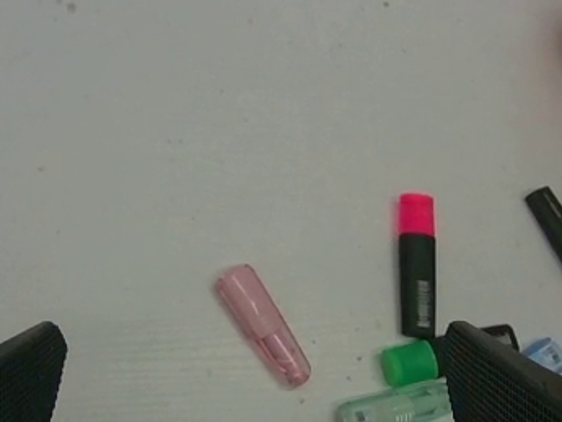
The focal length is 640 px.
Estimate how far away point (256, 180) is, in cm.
44.7
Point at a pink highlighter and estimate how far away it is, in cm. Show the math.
Position in the image: (243, 292)
Edges: (228, 269), (301, 383)
Span in pixels = sqrt((301 - 228)^2 + (383 - 269)^2) = 135 px
True span: about 8.6 cm
Depth = focal length * true span / span in pixels = 640 * 8.6 / 135 = 40.8 cm
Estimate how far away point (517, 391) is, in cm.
10.5
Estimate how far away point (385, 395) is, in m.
0.408
